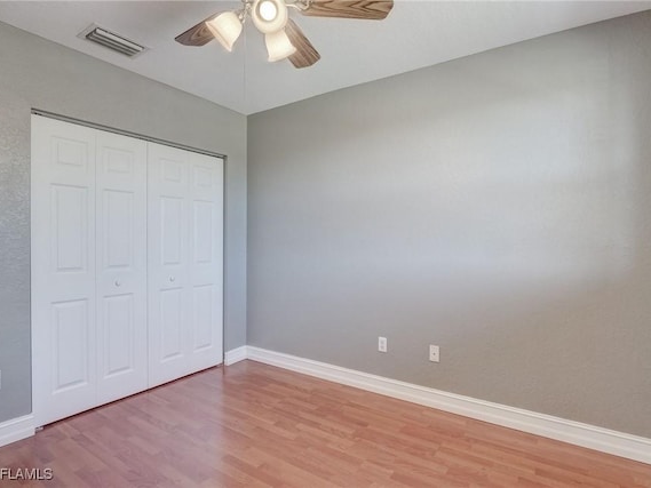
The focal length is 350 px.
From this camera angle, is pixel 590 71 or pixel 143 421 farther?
pixel 143 421

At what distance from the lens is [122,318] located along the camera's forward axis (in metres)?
2.68

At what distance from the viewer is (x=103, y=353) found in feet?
8.41

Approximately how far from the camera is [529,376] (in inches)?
83.9

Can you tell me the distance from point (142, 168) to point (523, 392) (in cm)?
315

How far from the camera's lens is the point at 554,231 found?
2047 mm

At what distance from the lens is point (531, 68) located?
2128 mm

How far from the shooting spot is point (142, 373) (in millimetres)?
2783

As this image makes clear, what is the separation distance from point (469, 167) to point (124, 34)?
2.37 metres

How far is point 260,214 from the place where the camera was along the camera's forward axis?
346cm

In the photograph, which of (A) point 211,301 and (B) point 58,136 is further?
(A) point 211,301

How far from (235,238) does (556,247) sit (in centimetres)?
270

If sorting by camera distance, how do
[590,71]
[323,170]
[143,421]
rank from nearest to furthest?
1. [590,71]
2. [143,421]
3. [323,170]

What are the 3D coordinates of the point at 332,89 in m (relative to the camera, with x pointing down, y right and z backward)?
(-1.31, 0.06, -2.94)

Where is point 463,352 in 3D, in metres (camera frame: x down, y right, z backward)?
(0.75, 0.96, -2.36)

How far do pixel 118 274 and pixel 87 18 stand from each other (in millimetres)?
1644

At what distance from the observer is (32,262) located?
2.22 meters

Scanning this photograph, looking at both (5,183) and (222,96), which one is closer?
(5,183)

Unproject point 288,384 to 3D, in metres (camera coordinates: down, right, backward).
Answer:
(1.17, -0.30, -2.89)

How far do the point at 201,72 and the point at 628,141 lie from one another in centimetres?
285

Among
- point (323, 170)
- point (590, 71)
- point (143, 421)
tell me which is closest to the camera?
point (590, 71)

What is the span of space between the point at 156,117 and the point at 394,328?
2.52 meters

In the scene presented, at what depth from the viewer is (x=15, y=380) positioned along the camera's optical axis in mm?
2148
